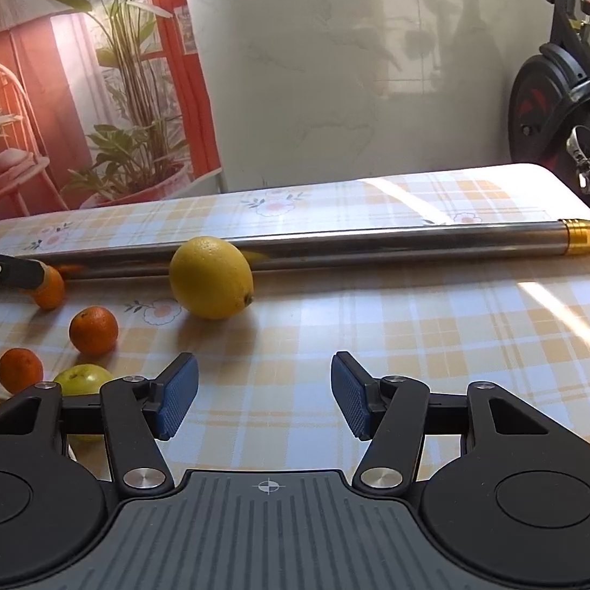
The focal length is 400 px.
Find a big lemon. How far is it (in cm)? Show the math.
Location: (208, 271)
Edges: (169, 277), (252, 277)
Size in the image = 252 - 169 = 83 px
True size ≈ 5.7 cm
Depth = focal length * true size / size in the image = 400 * 5.7 / 83 = 27.5 cm
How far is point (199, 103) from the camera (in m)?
1.110
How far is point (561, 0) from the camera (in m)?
0.625
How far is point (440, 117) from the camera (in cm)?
125.3
